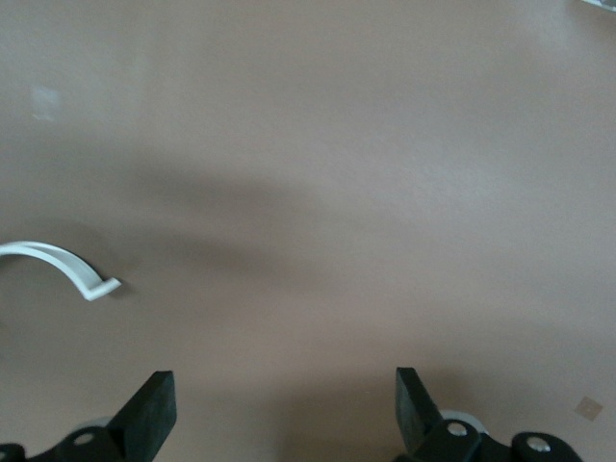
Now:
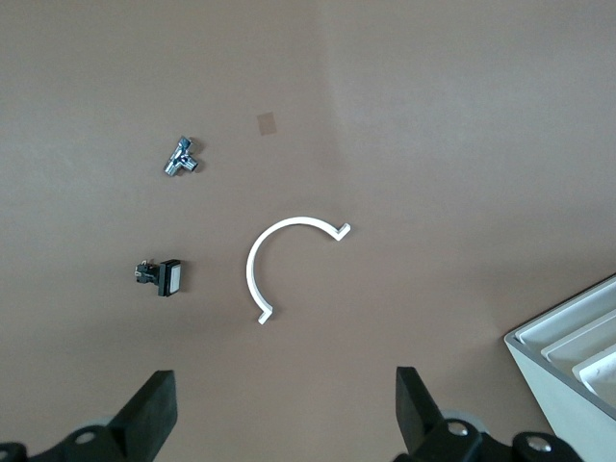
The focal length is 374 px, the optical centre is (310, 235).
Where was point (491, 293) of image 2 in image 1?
[282, 431]
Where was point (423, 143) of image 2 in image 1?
[256, 213]
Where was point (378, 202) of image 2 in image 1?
[170, 266]
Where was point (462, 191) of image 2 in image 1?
[288, 294]
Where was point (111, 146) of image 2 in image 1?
out of view
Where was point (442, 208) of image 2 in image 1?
[253, 305]
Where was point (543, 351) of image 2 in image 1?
out of view
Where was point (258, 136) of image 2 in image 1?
[29, 113]
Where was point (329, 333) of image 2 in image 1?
[53, 406]
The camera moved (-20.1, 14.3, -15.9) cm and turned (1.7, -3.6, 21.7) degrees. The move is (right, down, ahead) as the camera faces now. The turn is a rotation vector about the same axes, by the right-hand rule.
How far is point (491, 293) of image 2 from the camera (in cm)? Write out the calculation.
Match in image 1: (282, 431)
Lens distortion: small
Corrected for the turn = (282, 431) rotated by (-1.7, 3.6, -21.7) degrees = (383, 438)
Parallax in y = 438 − 293 = 145 px
Pixels from centre = 438 − 235 = 203 px
Depth = (focal length × move down − pixels from centre × move ahead) / parallax = (374 × 14.3 − 203 × (-15.9)) / 145 = (5348.2 − (-3227.7)) / 145 = 8575.9 / 145 = 59.1 cm
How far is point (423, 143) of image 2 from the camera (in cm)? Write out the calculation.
Match in image 1: (256, 213)
Lens distortion: small
Corrected for the turn = (256, 213) rotated by (-1.7, 3.6, -21.7) degrees = (277, 241)
Parallax in x = 277 − 423 = -146 px
Pixels from centre = 277 − 310 = -33 px
Depth = (focal length × move right − pixels from centre × move ahead) / parallax = (374 × (-20.1) − (-33) × (-15.9)) / (-146) = (-7517.4 − 524.7) / (-146) = -8042.1 / (-146) = 55.1 cm
